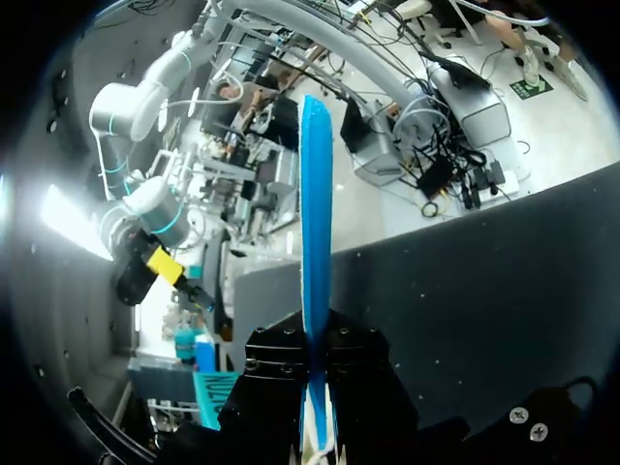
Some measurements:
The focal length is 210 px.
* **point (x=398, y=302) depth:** 189 millimeters
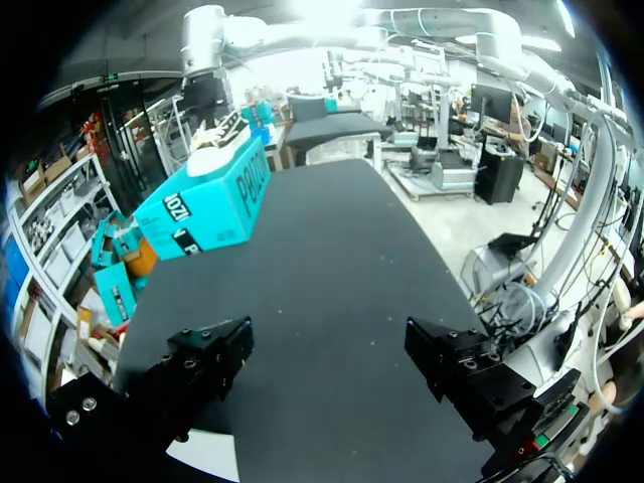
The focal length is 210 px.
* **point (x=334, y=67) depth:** 1074 millimeters
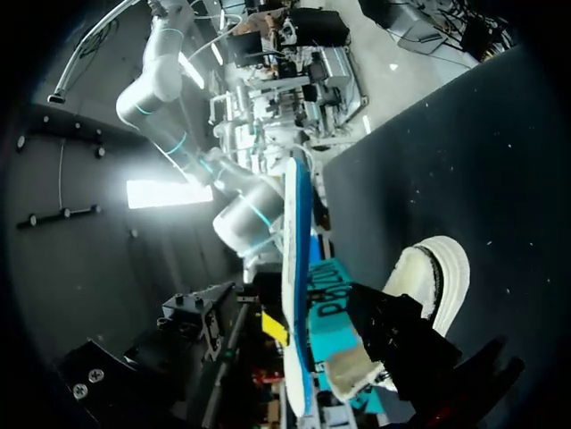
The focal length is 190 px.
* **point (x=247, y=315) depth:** 4907 millimeters
